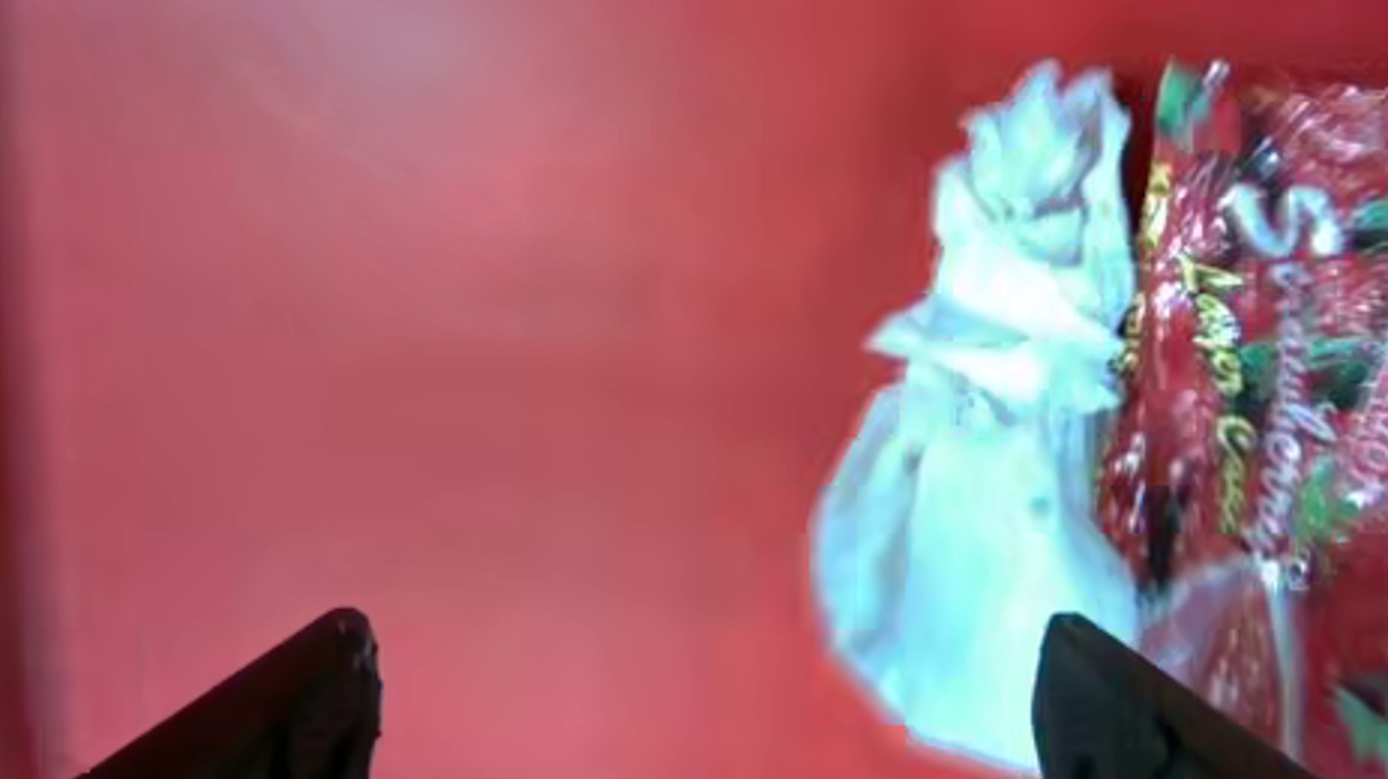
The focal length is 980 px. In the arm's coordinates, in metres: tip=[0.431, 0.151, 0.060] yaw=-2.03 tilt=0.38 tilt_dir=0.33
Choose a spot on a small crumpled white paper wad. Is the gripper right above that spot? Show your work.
Small crumpled white paper wad: pixel (984, 486)
Spot straight below the gripper: (816, 457)
Gap right in the image ~ 0.026 m
Gap up in the image ~ 0.010 m (as if seen from straight overhead; perspective puts the point's pixel below the landing spot)
Image right, in the arm's axes = (cos(yaw), sin(yaw)) = (cos(-2.03), sin(-2.03)) = (-0.443, -0.896)
Image up, in the arm's axes = (-sin(yaw), cos(yaw)) = (0.896, -0.443)
Move = gap right * image right + gap up * image up = 0.026 * (-0.443, -0.896) + 0.010 * (0.896, -0.443) = (-0.003, -0.028) m
New position = tip + move = (0.431, 0.151) + (-0.003, -0.028) = (0.428, 0.123) m
Length of the move = sqrt((-0.003)**2 + (-0.028)**2) = 0.028 m
Lined up (within 0.02 m)? 0.028 >= 0.02, so no
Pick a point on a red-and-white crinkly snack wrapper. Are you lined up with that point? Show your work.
Red-and-white crinkly snack wrapper: pixel (1314, 337)
Spot straight below the gripper: (816, 457)
Gap right in the image ~ 0.064 m
Gap up in the image ~ 0.026 m
Image right, in the arm's axes = (cos(yaw), sin(yaw)) = (cos(-2.03), sin(-2.03)) = (-0.443, -0.896)
Image up, in the arm's axes = (-sin(yaw), cos(yaw)) = (0.896, -0.443)
Move = gap right * image right + gap up * image up = 0.064 * (-0.443, -0.896) + 0.026 * (0.896, -0.443) = (-0.005, -0.069) m
New position = tip + move = (0.431, 0.151) + (-0.005, -0.069) = (0.426, 0.082) m
Length of the move = sqrt((-0.005)**2 + (-0.069)**2) = 0.069 m
Lined up (within 0.02 m)? 0.069 >= 0.02, so no
